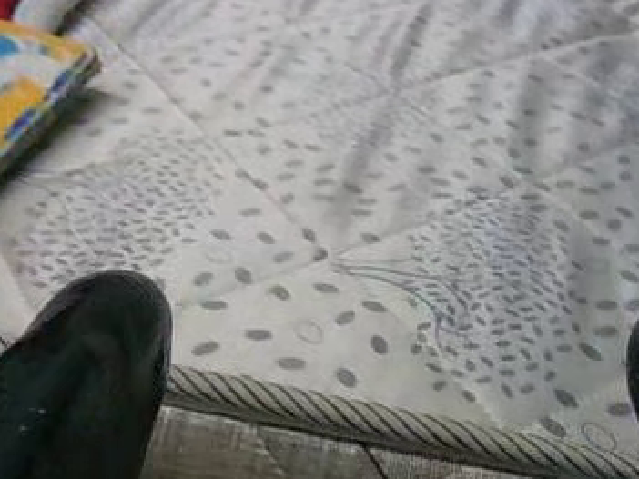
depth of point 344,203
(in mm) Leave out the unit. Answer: 306
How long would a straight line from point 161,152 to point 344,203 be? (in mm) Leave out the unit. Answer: 87
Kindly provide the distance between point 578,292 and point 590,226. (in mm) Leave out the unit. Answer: 43
